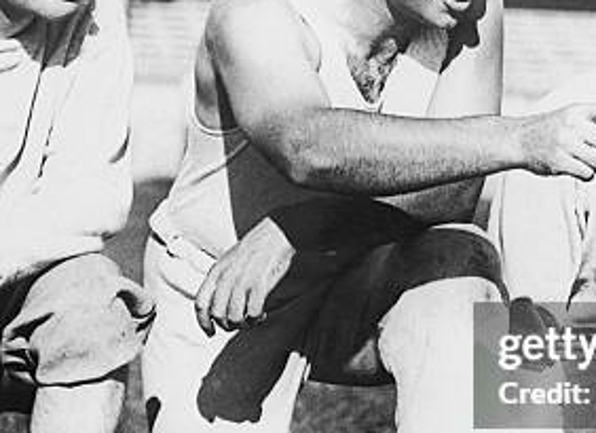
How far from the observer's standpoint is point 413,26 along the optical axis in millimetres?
4348

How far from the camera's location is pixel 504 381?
4078 mm

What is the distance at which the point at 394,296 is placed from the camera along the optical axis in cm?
405

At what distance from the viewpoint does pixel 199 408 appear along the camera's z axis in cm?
432

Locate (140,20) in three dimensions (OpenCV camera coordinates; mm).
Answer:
(-768, -959, 14609)

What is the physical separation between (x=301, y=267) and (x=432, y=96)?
37 centimetres

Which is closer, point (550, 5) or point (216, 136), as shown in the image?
point (216, 136)

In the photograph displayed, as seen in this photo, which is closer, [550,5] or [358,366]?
[358,366]

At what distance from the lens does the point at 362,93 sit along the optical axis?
4.32 metres

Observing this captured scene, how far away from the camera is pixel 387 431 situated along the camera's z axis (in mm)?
6468

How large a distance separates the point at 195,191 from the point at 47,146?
13.3 inches

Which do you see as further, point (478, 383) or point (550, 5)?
point (550, 5)

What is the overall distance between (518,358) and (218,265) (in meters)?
0.45

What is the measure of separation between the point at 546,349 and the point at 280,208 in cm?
43

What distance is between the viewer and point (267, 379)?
4.37 meters

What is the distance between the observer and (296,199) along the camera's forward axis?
4325 mm

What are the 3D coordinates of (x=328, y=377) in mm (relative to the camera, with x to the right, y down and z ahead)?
(45, 235, 4368)

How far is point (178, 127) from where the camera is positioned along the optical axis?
1053 cm

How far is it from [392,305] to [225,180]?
0.44 metres

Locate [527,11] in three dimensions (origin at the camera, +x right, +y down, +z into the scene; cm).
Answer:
(108, -97, 1410)

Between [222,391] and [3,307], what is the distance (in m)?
0.42
